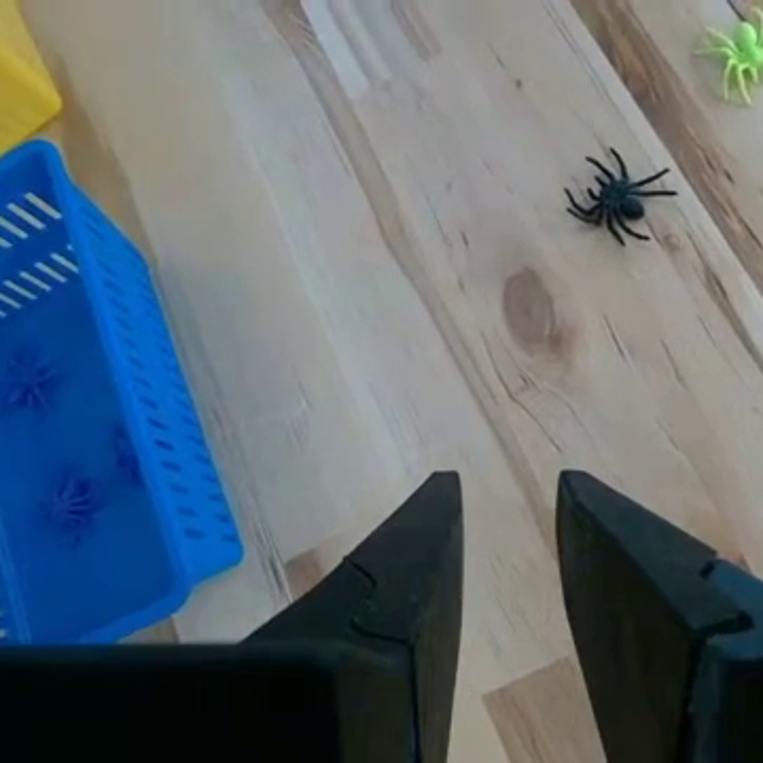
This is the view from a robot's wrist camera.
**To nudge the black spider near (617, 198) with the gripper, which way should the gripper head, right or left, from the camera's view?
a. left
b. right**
b. right

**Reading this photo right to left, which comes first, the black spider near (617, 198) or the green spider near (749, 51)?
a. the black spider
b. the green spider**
b. the green spider

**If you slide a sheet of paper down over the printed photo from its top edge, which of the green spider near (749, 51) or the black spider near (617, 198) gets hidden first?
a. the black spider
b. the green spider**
b. the green spider

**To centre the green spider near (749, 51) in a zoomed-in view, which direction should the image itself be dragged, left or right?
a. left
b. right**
a. left

